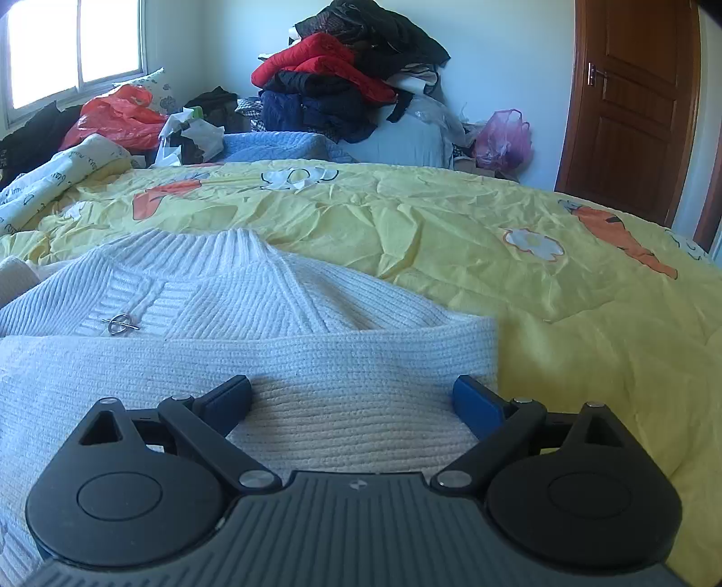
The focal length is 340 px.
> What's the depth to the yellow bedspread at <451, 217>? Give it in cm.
28.3
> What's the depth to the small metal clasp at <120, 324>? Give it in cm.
18.2
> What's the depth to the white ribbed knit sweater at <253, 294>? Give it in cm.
19.8
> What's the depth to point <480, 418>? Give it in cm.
10.1
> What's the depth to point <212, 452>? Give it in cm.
6.2
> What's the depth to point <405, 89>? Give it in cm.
134.7
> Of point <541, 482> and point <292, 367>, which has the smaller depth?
point <541, 482>
